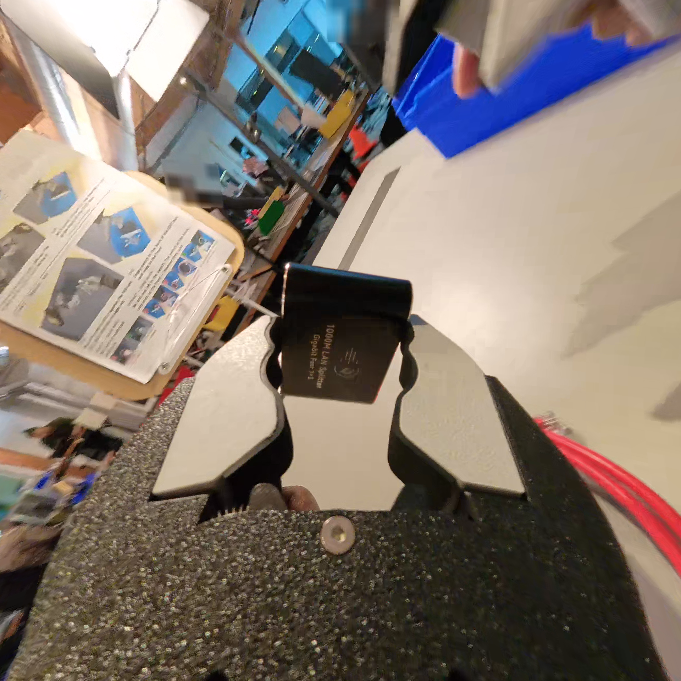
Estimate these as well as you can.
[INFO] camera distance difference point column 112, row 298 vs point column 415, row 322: 33.5 cm
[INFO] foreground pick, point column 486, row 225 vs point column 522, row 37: point column 522, row 37
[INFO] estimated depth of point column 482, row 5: 11.4 cm
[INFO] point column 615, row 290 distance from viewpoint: 18.5 cm
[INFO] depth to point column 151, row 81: 51.9 cm
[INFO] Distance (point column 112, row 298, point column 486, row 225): 54.1 cm
